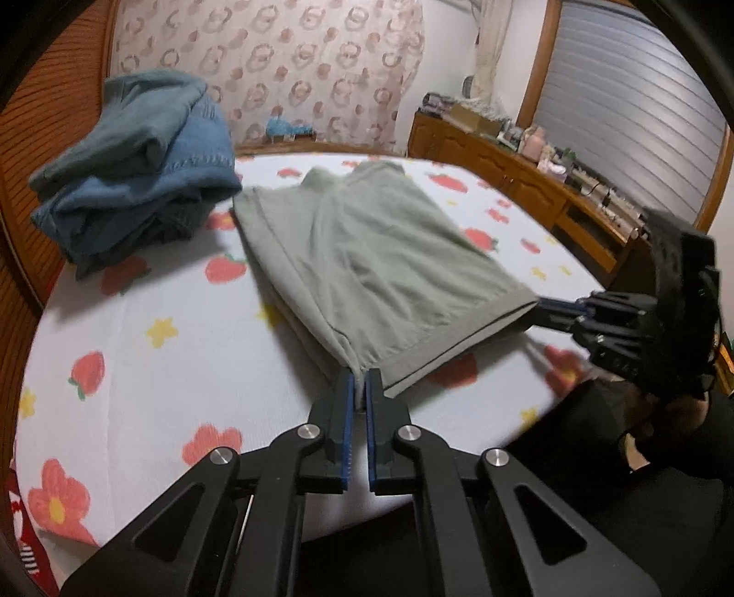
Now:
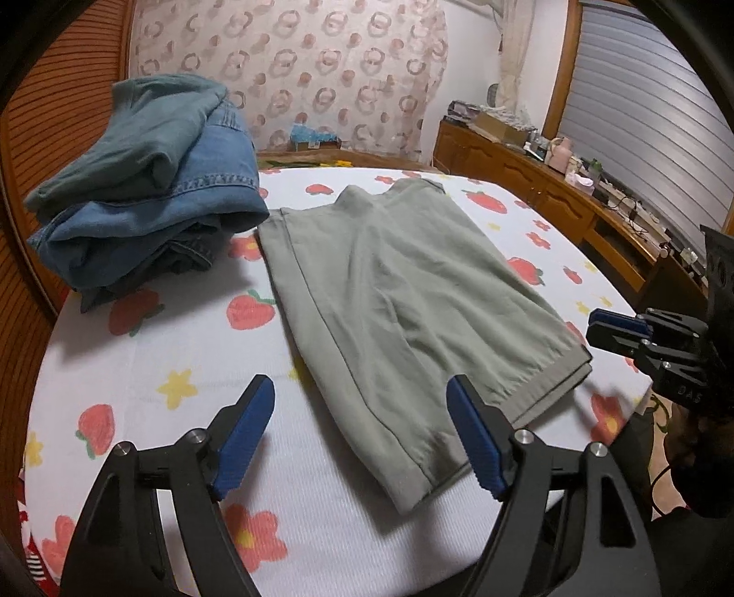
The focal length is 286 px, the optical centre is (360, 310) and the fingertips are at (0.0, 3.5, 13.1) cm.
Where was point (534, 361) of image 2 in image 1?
[481, 296]
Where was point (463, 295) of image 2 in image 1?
[411, 253]
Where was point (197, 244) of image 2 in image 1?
[181, 214]
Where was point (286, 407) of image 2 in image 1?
[254, 341]
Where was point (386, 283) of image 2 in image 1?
[343, 241]
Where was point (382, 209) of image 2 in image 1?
[344, 186]
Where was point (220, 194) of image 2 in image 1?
[202, 172]
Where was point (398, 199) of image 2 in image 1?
[359, 178]
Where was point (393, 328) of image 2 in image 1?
[347, 273]
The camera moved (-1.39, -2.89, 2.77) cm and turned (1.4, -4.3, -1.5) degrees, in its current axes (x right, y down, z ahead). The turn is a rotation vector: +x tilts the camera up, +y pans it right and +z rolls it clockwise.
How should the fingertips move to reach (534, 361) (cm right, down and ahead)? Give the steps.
In image 1: (481, 296)
Lens distortion: too large to triangulate
Estimated depth ≈ 15.7 cm
Right of the camera ≈ 11.1 cm
Down from the camera ≈ 3.2 cm
Offset = (right, down, depth) - fingertips = (11.1, 3.2, 15.7) - (0.0, 3.5, 13.1) = (11.1, -0.3, 2.6) cm
Between the fingers? no
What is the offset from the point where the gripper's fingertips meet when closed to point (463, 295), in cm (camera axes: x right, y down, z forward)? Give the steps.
In image 1: (411, 253)
Lens distortion: small
Without the rotation = (411, 253) rotated by (-1.4, 4.3, 1.5) degrees = (435, 261)
Shift in y = 261 - 295 = -34 px
Pixels from centre = 261 - 310 = -49 px
Depth = (focal length * move down - pixels from centre * move ahead) / shift = (286 * (-2.89) - (-49) * 2.77) / (-34) = (-826.54 - (-135.73)) / (-34) = -690.81 / (-34) = 20.3 cm
Right of the camera ≈ 7.6 cm
Down from the camera ≈ -1.1 cm
Offset = (right, down, depth) - fingertips = (7.6, -1.1, 20.3) - (0.0, 3.5, 13.1) = (7.6, -4.6, 7.2) cm
Between the fingers? no
